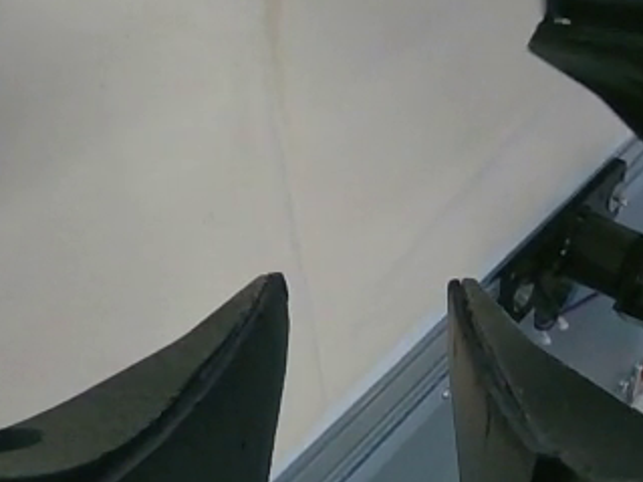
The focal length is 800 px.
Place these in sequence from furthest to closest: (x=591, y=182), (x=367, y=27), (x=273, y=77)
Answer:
(x=591, y=182) > (x=367, y=27) > (x=273, y=77)

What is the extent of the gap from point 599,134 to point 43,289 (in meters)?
0.498

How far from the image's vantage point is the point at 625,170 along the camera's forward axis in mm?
731

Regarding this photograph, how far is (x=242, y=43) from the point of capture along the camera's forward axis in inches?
12.69

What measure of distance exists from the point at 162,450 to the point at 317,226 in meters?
0.336

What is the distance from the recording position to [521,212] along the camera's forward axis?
1.939ft

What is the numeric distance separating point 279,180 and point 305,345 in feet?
0.366

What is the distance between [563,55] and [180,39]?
0.143m

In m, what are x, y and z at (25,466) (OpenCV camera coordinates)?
(-0.023, 0.018, 0.065)

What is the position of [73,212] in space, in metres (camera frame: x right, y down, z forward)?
(-0.089, -0.011, 0.297)

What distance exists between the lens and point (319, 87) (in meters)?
0.367

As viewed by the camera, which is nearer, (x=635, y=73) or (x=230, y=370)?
(x=230, y=370)

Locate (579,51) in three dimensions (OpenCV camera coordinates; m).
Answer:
(0.077, -0.057, 0.229)

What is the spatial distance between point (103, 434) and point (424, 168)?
39.7cm

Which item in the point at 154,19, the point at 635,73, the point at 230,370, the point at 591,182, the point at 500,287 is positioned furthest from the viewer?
the point at 591,182

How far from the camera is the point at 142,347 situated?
13.83 inches

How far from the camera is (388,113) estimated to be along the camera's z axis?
1.363 feet

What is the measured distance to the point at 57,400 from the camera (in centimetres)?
32.8

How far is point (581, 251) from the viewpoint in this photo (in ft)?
2.125

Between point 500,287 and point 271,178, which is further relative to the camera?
point 500,287

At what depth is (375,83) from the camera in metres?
0.398

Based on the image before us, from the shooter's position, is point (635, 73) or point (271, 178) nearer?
point (635, 73)

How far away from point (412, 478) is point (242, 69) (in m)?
0.414
